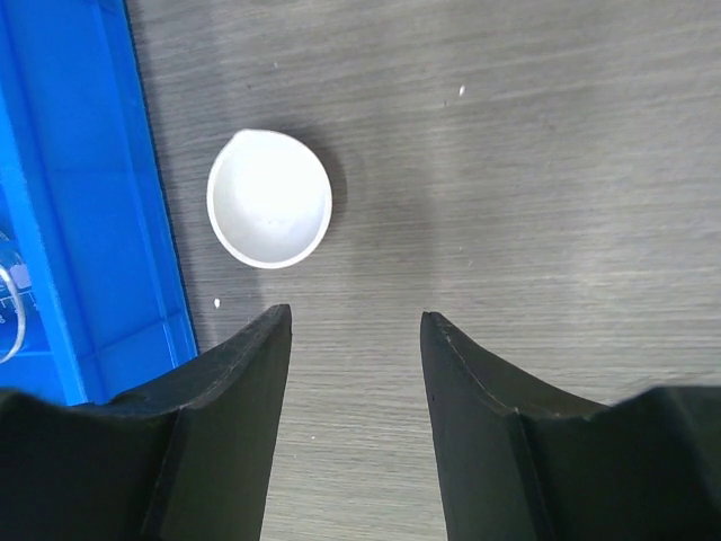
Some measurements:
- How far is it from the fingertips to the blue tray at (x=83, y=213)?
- 0.137 m.
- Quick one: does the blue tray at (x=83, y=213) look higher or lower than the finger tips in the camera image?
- Higher.
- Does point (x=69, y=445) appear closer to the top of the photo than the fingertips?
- No.
